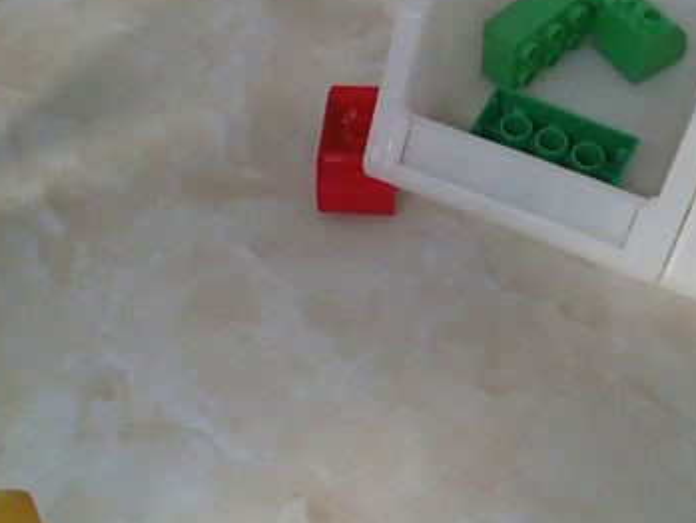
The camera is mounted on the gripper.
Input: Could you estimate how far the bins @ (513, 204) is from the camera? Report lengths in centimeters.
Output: Close to 29.0 cm.
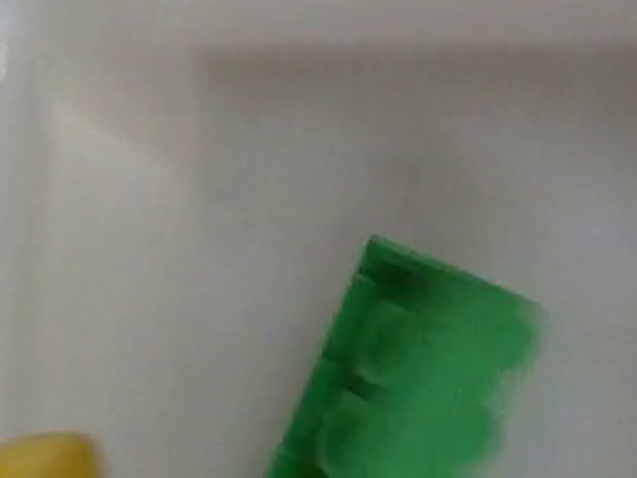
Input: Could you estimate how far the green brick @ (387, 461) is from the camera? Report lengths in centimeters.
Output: Close to 15.5 cm.
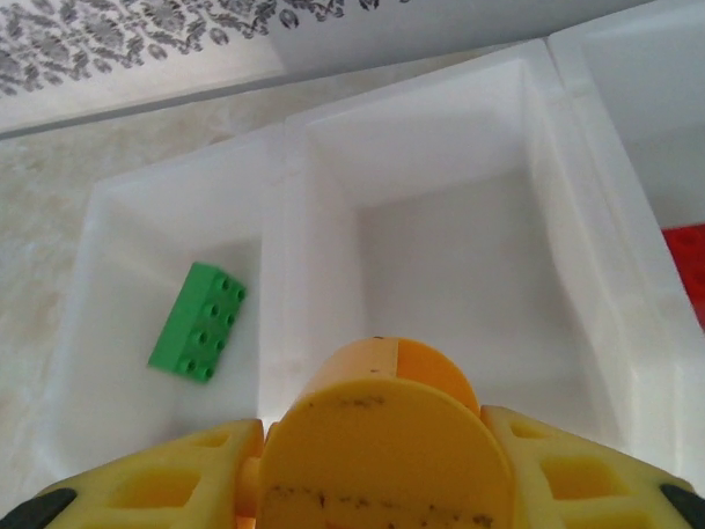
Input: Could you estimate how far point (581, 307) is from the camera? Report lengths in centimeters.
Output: Close to 18.1 cm.
